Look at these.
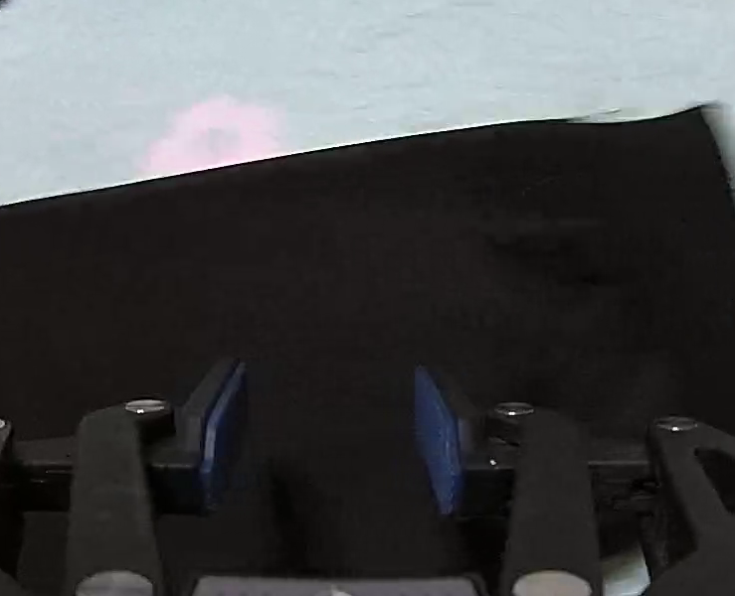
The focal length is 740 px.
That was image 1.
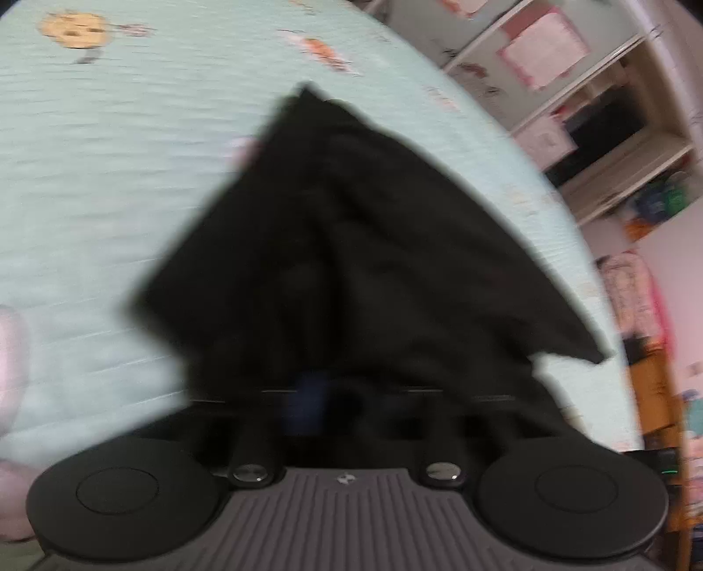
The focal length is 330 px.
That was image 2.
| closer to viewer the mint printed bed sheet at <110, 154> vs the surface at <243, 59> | mint printed bed sheet at <110, 154> |
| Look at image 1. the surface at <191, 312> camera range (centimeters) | 21.4 |
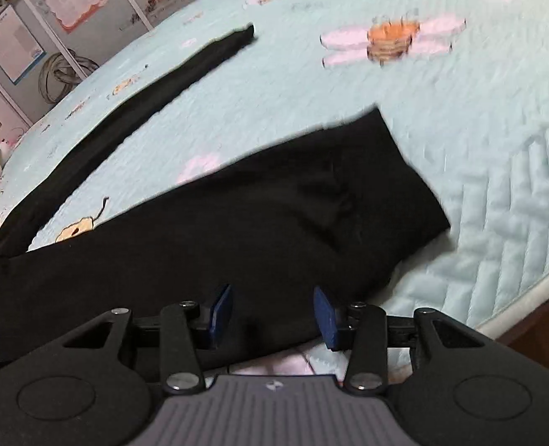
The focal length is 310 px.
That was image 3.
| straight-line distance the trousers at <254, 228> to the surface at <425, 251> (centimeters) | 10.8 |
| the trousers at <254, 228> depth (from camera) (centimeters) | 20.5 |
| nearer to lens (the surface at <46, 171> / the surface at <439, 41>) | surface at <439, 41> |
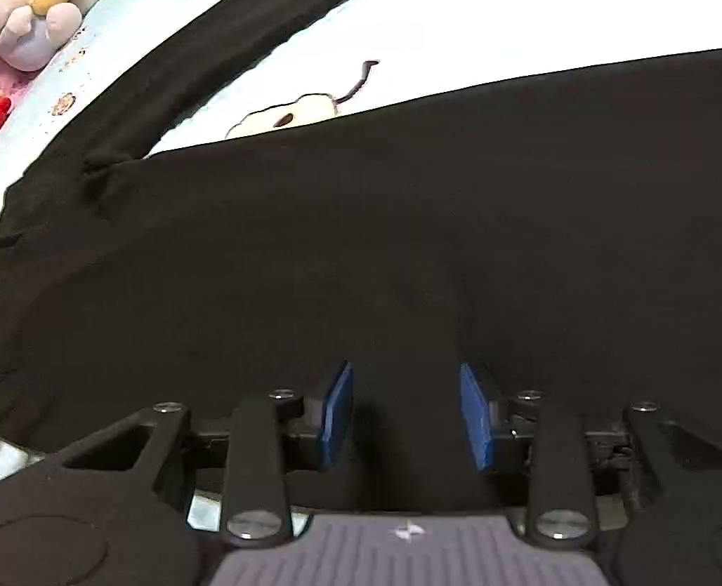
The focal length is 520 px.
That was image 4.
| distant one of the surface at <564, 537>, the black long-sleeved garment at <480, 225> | black long-sleeved garment at <480, 225> |
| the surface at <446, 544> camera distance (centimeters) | 5.8 |
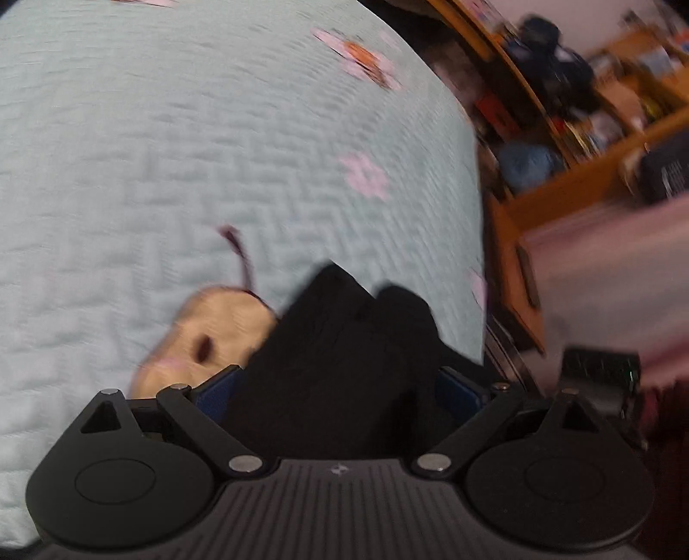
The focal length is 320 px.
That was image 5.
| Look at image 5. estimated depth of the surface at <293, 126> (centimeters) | 21.5 |
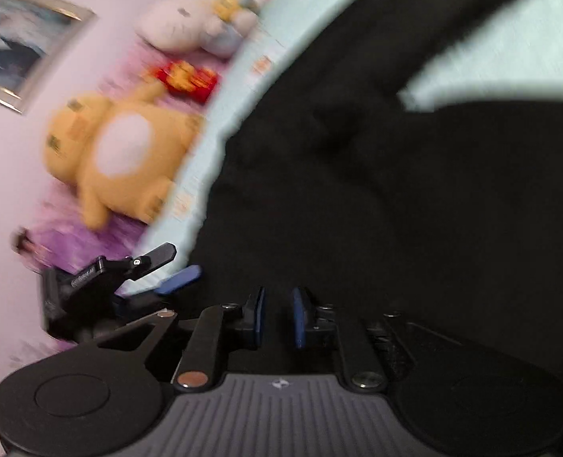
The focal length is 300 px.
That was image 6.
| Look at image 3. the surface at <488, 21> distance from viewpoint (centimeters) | 24.9 |
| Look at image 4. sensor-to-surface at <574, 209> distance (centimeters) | 16.9 |
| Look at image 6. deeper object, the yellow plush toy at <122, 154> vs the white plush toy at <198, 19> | white plush toy |
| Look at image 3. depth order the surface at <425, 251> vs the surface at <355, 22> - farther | surface at <355, 22> |
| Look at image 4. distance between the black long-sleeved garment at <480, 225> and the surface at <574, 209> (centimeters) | 3.5 |
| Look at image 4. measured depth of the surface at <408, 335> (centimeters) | 17.2 |
